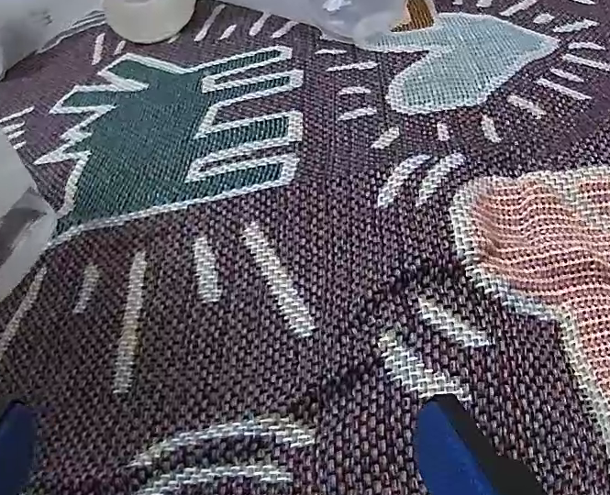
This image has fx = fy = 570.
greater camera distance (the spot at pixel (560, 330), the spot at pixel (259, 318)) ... spot at pixel (259, 318)
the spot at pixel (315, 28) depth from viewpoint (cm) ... 32.5
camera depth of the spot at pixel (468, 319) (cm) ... 15.5
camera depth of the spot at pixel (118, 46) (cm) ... 37.4
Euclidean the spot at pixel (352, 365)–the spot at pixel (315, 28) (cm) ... 23.7
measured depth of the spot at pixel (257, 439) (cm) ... 14.8
